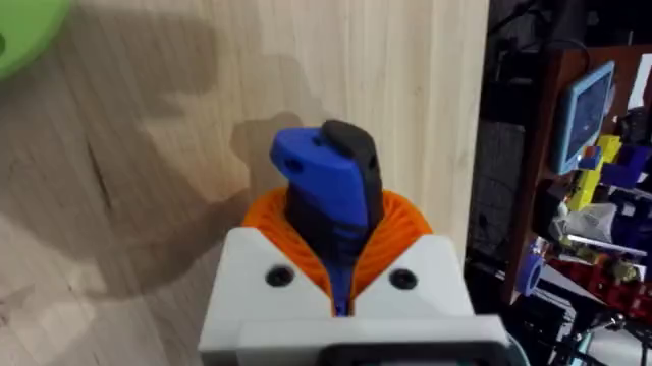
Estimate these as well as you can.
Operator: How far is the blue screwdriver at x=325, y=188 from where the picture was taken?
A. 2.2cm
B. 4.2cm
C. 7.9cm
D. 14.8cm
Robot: D.
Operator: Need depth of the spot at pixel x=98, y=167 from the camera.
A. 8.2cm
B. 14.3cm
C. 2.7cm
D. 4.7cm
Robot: B.
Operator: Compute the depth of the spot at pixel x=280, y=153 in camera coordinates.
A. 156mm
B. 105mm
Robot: A.
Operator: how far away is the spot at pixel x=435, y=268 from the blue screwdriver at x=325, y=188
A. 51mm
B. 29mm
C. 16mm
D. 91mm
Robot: A.
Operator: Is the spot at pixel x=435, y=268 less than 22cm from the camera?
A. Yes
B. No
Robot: A.
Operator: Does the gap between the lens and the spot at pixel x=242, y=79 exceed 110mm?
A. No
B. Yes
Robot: B.
